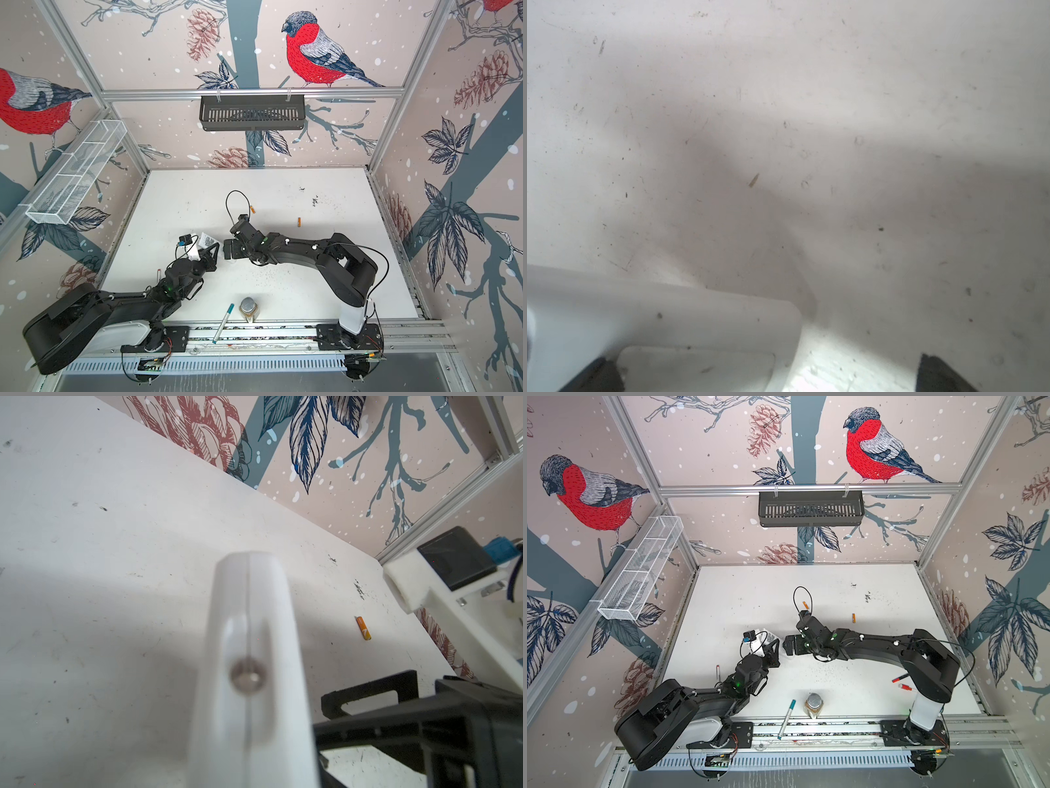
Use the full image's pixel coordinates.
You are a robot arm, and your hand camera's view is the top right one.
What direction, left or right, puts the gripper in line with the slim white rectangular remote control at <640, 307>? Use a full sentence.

With respect to the fingers, the slim white rectangular remote control at <640, 307> is located on the left.

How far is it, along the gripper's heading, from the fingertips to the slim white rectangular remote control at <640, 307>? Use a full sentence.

Projected onto the approach axis, the distance from the fingertips to the slim white rectangular remote control at <640, 307> comes to 0.012 meters.

